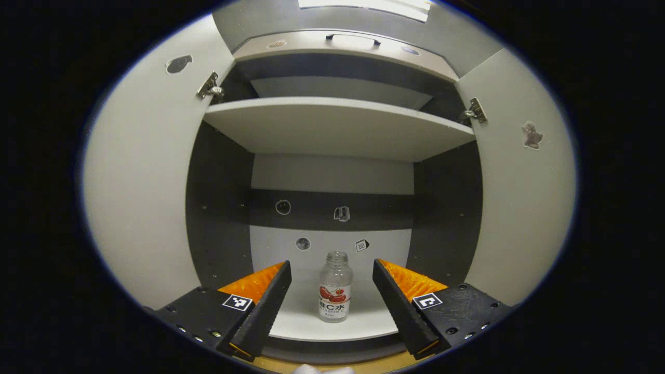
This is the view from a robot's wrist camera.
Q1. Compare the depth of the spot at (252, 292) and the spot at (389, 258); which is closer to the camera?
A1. spot at (252, 292)

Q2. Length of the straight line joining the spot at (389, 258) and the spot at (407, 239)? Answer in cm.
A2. 8.5

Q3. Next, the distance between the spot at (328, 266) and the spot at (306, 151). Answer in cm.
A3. 30.3

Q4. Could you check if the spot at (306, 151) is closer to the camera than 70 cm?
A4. yes

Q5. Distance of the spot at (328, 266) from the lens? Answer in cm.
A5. 24.7

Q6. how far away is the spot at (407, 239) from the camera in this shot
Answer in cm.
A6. 45.7

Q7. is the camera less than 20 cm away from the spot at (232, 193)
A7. no

